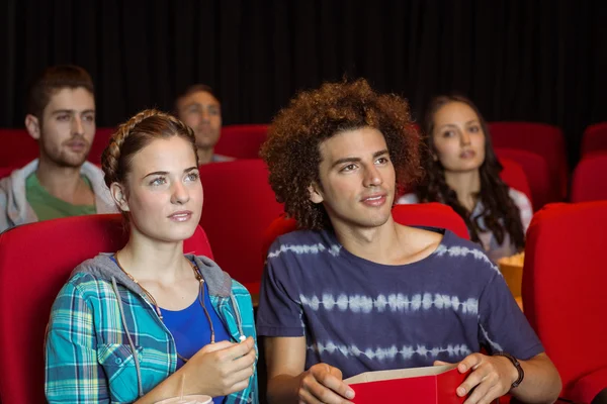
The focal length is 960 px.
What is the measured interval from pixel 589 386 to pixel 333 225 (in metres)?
0.74

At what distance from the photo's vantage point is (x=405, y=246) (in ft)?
7.63

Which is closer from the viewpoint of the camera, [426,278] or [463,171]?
[426,278]

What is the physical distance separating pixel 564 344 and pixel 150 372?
1075 millimetres

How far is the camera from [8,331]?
2004 mm

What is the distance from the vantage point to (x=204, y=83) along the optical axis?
6223 millimetres

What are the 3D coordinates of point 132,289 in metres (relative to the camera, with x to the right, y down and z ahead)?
(-0.35, 0.18, 1.97)

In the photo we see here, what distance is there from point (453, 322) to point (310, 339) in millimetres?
340

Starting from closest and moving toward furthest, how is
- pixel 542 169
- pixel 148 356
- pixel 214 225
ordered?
pixel 148 356 < pixel 214 225 < pixel 542 169

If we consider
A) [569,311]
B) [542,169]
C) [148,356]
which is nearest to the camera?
[148,356]

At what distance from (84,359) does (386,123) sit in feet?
3.24

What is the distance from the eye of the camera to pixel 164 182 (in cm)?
202

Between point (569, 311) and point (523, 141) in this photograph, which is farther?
point (523, 141)

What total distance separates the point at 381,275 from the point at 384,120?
1.35 ft

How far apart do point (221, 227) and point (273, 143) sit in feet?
3.55

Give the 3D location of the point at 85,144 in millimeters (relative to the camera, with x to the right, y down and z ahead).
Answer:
(-788, -207, 3484)

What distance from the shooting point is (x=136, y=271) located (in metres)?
2.04

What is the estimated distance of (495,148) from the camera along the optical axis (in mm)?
4789

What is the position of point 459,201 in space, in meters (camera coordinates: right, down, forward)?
(0.62, 0.00, 3.80)

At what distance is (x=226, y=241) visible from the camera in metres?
3.53

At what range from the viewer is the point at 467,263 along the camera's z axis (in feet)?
7.50

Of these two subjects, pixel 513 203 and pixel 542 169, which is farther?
pixel 542 169

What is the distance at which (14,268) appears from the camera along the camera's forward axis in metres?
2.02
